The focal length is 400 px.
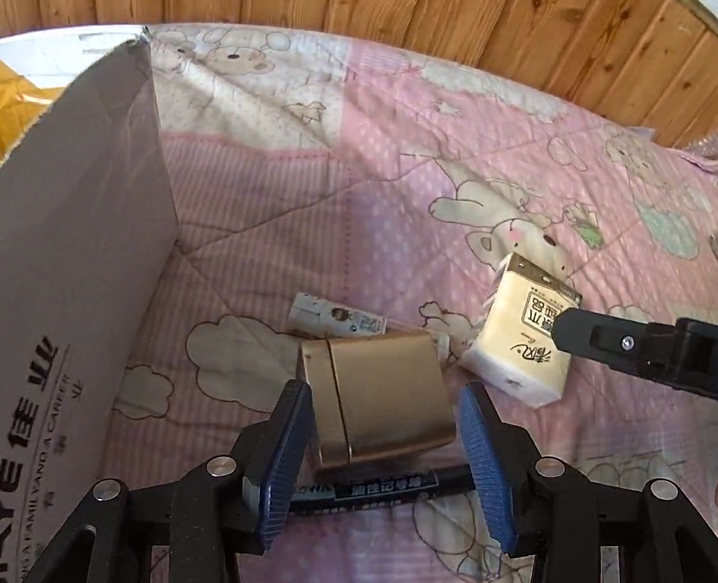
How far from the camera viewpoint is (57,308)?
9.7 centimetres

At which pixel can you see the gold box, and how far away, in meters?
[378,399], 0.138 meters

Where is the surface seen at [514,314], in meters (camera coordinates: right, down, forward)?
(0.080, 0.012, 0.196)

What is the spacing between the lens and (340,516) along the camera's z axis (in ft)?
0.501

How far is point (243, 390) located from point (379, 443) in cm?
7.4

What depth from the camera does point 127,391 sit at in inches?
6.27

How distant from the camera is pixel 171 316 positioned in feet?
0.601

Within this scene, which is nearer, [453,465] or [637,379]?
[453,465]

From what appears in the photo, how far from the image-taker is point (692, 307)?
10.80 inches

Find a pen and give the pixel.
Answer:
(381, 489)

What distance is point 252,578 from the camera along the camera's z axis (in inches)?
5.12

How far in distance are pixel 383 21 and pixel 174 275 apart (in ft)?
1.129

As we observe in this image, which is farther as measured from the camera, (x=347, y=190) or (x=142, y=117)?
(x=347, y=190)

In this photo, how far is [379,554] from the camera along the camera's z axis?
146mm

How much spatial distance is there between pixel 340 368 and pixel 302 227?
4.36 inches

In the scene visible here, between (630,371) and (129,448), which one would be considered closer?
(630,371)

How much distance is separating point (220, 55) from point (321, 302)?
0.274 metres

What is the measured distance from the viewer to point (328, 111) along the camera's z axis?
0.288m

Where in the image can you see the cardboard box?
(32,311)

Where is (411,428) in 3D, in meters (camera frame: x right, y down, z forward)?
(0.018, 0.048, 0.135)
